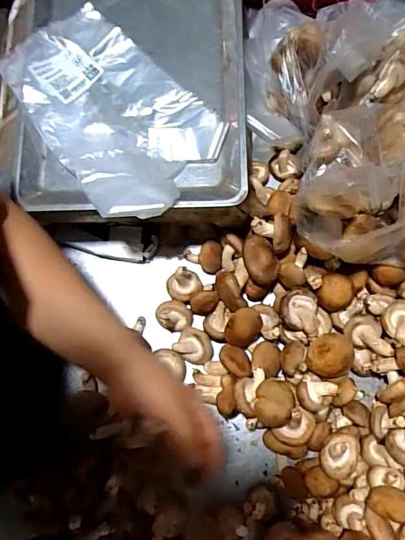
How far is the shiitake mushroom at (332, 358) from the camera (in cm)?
46.1
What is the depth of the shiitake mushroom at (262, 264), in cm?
49.5
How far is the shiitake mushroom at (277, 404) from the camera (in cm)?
45.5
